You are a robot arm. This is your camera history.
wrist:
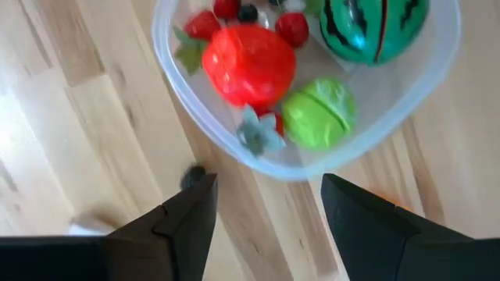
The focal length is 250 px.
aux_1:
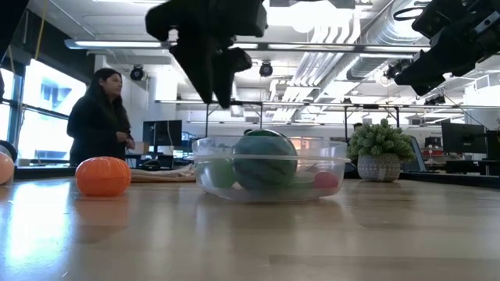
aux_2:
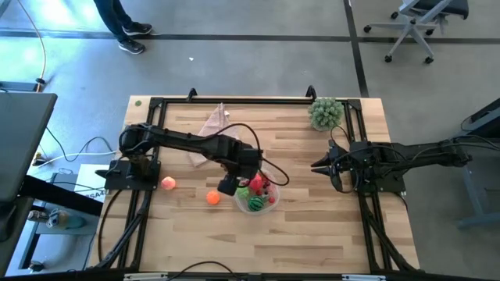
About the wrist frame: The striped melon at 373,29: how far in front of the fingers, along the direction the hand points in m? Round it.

The striped melon at 373,29: 0.07 m.

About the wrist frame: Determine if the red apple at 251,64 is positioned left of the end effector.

yes

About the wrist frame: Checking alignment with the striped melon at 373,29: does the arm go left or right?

The answer is right.

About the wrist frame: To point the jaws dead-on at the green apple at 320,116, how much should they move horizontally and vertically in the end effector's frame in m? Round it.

Correction is 0.04 m to the right and 0.01 m up.

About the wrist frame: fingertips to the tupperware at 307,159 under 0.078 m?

no

